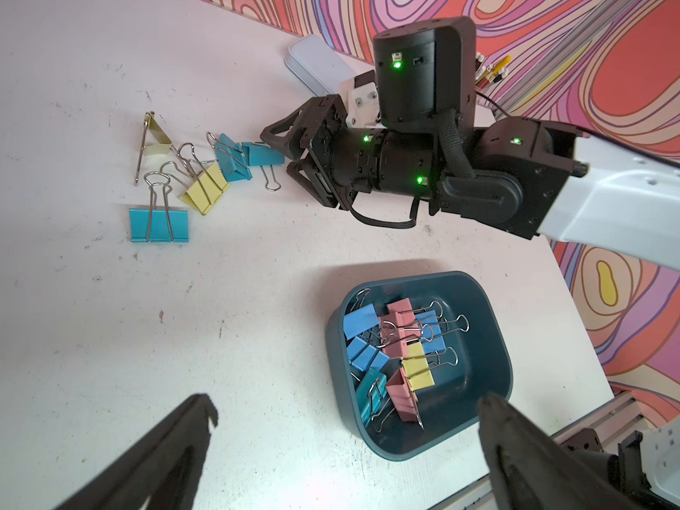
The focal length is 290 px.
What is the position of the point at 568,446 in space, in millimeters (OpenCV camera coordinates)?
(361, 285, 451)

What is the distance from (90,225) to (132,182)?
5.9 cm

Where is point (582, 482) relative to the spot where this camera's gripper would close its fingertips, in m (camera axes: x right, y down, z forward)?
(0.050, -0.005, -0.036)

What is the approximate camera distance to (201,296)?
0.987ft

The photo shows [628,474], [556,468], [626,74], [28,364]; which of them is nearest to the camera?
[556,468]

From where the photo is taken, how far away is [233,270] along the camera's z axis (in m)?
0.33

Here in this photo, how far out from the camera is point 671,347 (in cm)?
54.7

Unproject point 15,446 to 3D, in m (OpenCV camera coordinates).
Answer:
(-0.238, 0.131, 0.212)

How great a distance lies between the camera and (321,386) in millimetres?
323

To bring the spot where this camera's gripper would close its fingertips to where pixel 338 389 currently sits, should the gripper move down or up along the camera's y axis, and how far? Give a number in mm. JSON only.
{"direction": "down", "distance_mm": 86}

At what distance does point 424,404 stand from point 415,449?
3.79 inches

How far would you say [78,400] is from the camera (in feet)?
0.77

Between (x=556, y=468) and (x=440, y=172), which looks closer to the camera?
(x=556, y=468)

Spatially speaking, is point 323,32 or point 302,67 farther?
point 323,32

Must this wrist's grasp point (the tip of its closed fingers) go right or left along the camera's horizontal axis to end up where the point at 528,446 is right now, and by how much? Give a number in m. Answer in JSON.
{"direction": "right", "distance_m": 0.046}

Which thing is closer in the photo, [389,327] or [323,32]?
[389,327]

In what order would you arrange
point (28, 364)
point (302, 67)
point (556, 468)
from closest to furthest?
point (556, 468) → point (28, 364) → point (302, 67)

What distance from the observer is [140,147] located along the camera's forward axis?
32.7 centimetres

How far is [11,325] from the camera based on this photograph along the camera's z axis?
233 millimetres

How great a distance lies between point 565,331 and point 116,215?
75.8 centimetres

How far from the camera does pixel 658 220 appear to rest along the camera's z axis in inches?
6.94

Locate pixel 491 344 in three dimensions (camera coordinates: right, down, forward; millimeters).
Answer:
(210, 116, 394)

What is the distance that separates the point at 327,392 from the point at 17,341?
27.3cm

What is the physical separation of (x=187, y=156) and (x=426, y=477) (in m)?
0.46

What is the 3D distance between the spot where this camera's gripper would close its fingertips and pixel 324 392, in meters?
0.24

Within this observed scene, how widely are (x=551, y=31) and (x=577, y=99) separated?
161 millimetres

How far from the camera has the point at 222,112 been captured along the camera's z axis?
39.3 centimetres
